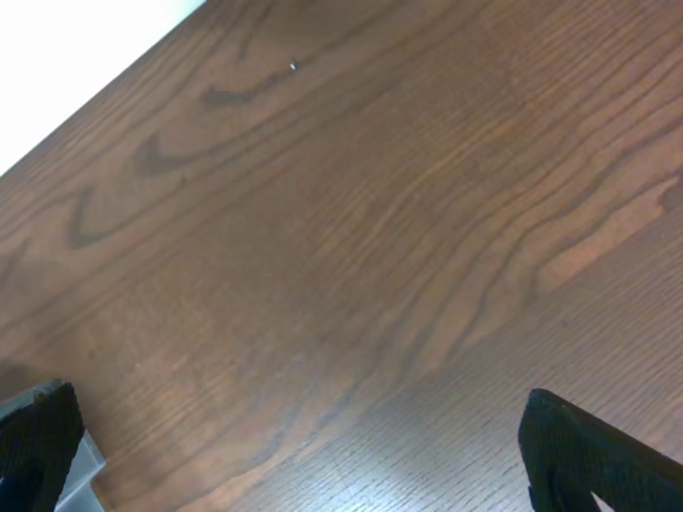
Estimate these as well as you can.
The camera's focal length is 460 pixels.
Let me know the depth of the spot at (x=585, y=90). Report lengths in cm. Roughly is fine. That's 35 cm.
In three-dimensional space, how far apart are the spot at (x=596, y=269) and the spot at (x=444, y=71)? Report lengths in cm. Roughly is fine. About 18 cm apart.
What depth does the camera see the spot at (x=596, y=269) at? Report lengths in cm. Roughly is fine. The camera is 35 cm from the spot at (x=596, y=269).
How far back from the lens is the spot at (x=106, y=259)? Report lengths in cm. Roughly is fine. The spot at (x=106, y=259) sits about 38 cm away.
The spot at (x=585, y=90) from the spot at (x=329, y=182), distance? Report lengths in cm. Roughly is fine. Best guess: 20 cm.
